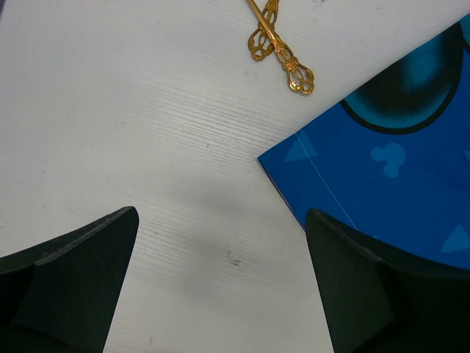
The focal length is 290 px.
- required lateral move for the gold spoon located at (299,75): Right.
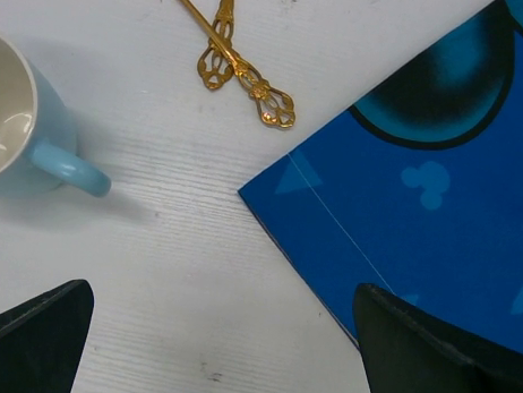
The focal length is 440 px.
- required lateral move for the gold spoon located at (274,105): Right.
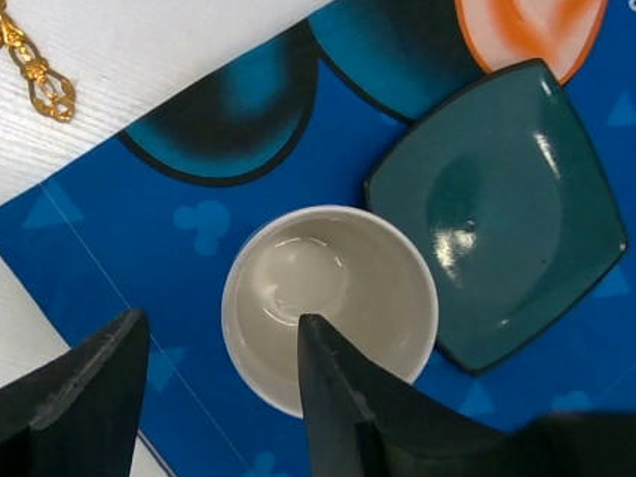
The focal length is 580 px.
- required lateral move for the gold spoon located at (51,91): Left.
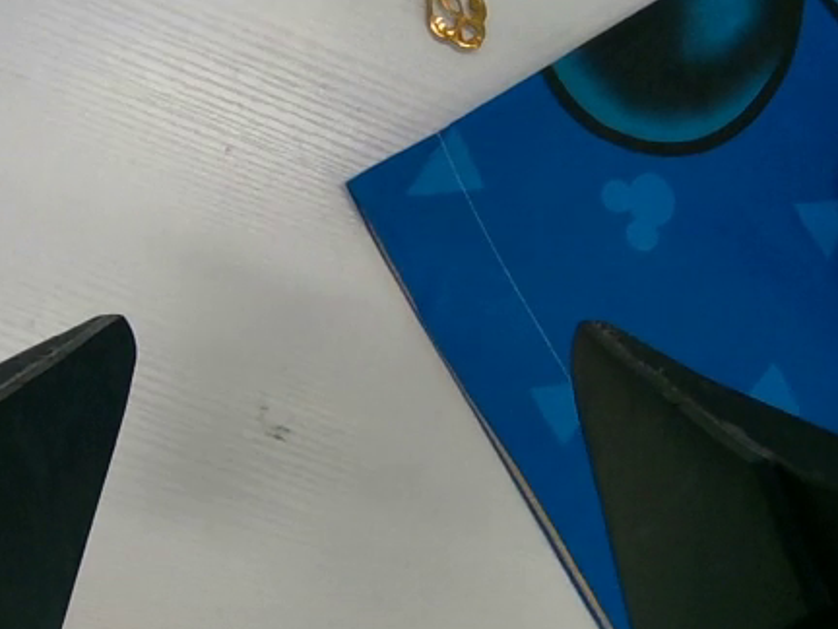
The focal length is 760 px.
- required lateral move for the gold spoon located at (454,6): Right.
